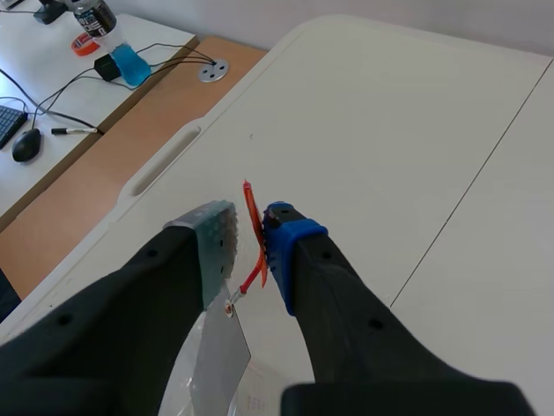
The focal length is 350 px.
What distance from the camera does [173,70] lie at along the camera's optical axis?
2.781 ft

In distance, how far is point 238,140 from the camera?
1.200 ft

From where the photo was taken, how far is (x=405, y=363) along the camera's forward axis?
0.179 ft

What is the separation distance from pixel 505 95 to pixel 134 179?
1.274 feet

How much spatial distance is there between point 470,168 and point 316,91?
6.92 inches

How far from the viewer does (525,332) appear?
21.7cm

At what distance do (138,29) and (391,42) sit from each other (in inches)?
33.90

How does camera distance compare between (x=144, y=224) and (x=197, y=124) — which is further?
(x=197, y=124)

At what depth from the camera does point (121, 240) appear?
0.340 meters

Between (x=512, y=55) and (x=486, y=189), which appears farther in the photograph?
(x=512, y=55)

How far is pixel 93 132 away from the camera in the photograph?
795mm

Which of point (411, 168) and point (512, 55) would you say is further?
point (512, 55)

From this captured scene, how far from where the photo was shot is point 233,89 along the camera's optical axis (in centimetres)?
40.7

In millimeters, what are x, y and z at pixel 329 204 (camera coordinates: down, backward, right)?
(-3, -300, 46)

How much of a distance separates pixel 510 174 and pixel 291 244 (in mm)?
255

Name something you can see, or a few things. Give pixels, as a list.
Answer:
- orange handle [253, 208]

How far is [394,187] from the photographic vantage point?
29.2 centimetres

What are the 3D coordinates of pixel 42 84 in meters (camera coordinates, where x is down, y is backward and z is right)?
(-0.349, -0.967, -0.660)
